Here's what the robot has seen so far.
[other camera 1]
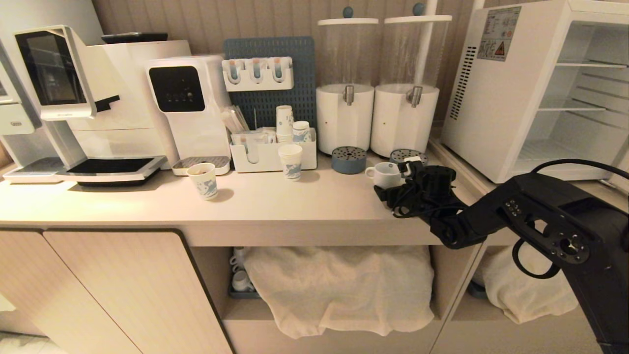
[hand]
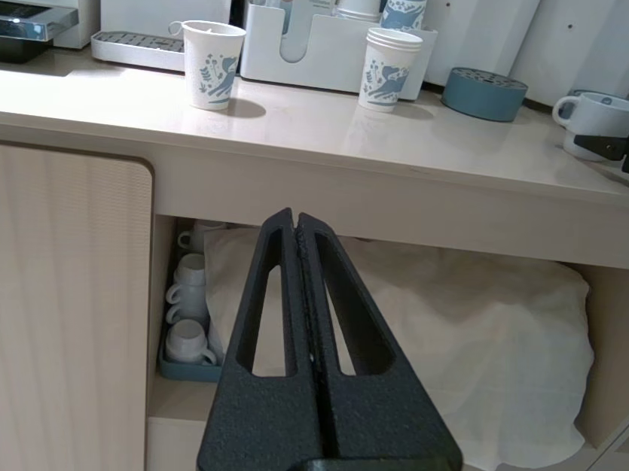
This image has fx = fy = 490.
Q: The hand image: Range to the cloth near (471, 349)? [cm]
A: 87.3 cm
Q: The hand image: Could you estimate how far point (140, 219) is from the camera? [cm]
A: 55.2 cm
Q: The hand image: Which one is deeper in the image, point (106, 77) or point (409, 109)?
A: point (409, 109)
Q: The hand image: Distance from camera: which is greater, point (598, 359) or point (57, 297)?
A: point (598, 359)
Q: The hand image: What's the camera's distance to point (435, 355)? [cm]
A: 86.9 cm
